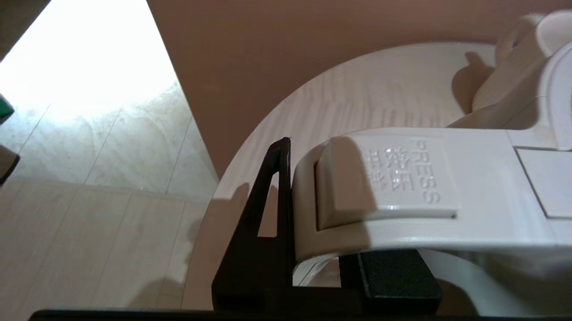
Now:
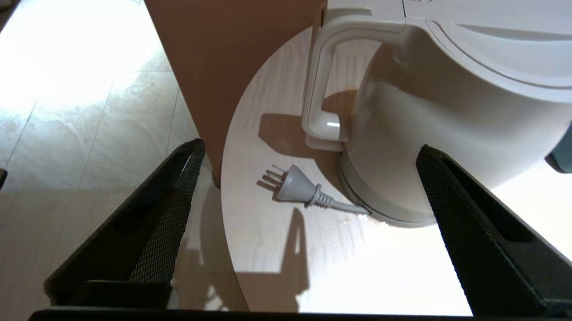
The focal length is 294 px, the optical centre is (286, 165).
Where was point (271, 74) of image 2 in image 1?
[280, 122]
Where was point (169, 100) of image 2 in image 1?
hidden
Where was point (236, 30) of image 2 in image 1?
[254, 52]
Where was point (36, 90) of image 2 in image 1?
[62, 77]
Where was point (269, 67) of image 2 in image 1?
[280, 111]
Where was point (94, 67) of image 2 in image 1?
[120, 60]
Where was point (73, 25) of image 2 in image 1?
[108, 15]
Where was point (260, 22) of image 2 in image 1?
[283, 46]
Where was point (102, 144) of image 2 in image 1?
[115, 141]
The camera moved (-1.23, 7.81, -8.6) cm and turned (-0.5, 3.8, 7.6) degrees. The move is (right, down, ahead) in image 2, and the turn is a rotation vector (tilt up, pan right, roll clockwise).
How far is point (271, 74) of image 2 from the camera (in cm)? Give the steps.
In image 1: (280, 122)
Lens distortion: small
Corrected for the turn = (280, 122) rotated by (0.5, -3.8, -7.6) degrees = (255, 122)
Disparity in y = 122 − 74 = 48 px
Pixels from centre = 122 − 165 = -43 px
Depth = (focal length × move down − pixels from centre × move ahead) ÷ disparity = (294 × 7.81 − (-43) × (-8.6)) ÷ 48 = (2296.14 − 369.8) ÷ 48 = 1926.34 ÷ 48 = 40.1 cm
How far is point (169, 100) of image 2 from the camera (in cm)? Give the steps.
In image 1: hidden, so can't triangulate
Depth ≈ 139.0 cm
